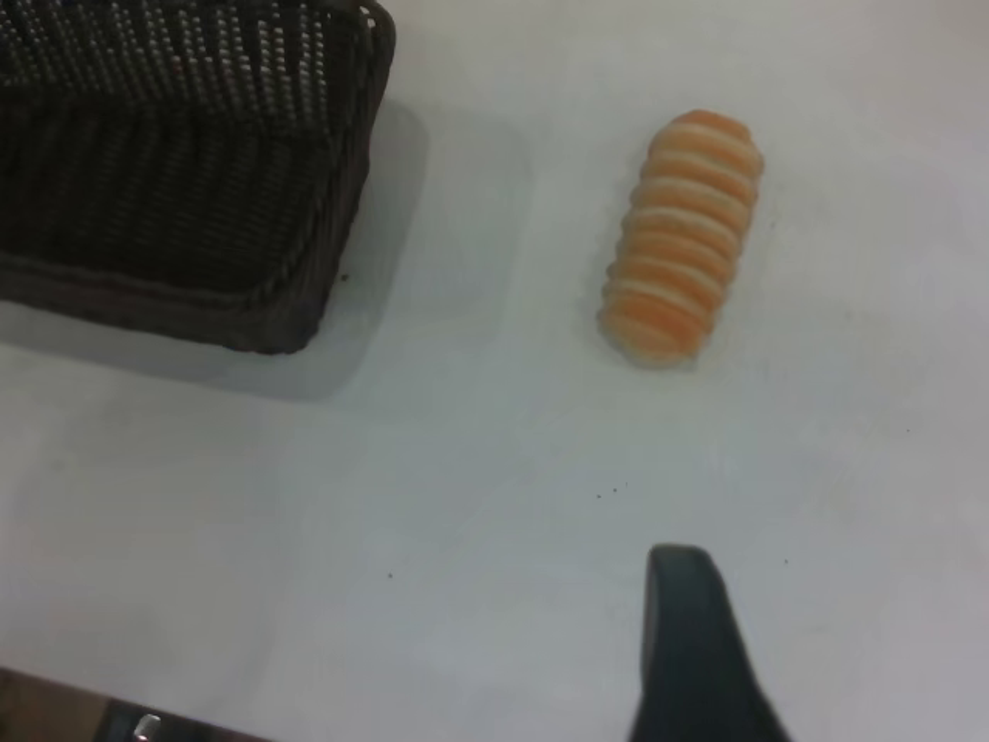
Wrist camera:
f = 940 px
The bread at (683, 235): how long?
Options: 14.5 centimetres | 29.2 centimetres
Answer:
14.5 centimetres
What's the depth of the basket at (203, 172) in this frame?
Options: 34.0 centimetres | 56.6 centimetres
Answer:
56.6 centimetres
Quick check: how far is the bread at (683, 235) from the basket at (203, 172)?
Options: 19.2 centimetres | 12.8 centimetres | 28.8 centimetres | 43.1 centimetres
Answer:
28.8 centimetres
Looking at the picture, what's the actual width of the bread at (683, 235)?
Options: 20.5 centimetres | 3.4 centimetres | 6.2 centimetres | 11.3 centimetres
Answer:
6.2 centimetres
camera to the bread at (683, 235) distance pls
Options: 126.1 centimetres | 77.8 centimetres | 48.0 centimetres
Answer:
48.0 centimetres
